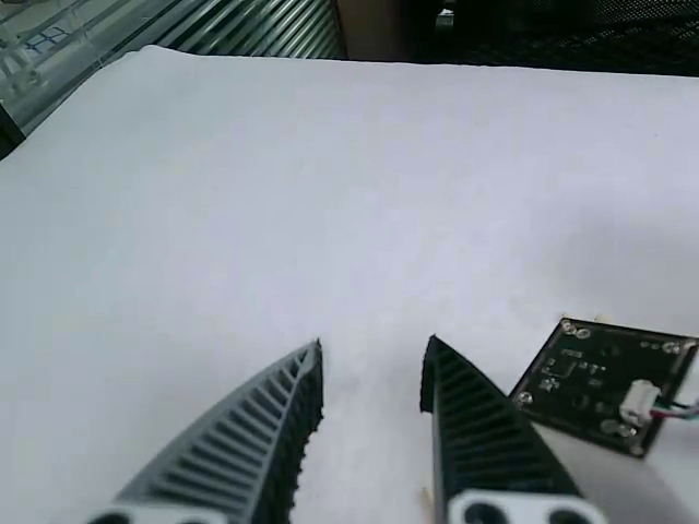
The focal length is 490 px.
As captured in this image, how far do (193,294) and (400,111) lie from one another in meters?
0.231

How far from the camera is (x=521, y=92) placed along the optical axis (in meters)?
0.413

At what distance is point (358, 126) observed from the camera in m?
0.417

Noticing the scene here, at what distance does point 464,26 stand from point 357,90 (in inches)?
16.70

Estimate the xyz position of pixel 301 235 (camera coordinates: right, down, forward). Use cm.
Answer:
(-3.3, -1.9, 33.8)

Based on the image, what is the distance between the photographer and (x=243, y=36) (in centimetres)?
83.5

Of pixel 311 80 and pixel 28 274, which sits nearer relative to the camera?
pixel 28 274

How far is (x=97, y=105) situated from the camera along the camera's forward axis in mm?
506

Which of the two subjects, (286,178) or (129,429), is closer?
(129,429)

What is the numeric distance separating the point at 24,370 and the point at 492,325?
0.908ft

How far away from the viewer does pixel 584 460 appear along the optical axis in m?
0.218

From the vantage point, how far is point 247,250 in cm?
33.7

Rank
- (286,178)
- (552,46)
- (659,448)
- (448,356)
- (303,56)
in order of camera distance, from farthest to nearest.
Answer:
(303,56) > (552,46) > (286,178) > (659,448) > (448,356)

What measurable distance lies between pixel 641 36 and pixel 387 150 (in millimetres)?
503

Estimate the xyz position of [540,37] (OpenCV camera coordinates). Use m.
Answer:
(0.279, -0.332, 0.728)

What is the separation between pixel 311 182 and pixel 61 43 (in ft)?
1.344

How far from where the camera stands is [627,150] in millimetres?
345

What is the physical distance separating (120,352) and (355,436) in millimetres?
153

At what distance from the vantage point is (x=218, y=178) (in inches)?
15.60

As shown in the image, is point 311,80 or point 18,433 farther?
point 311,80

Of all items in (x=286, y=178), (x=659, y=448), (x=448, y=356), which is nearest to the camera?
(x=448, y=356)

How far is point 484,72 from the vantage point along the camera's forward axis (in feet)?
1.456

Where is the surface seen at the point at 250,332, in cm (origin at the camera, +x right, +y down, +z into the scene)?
(-5.9, 4.1, 29.1)
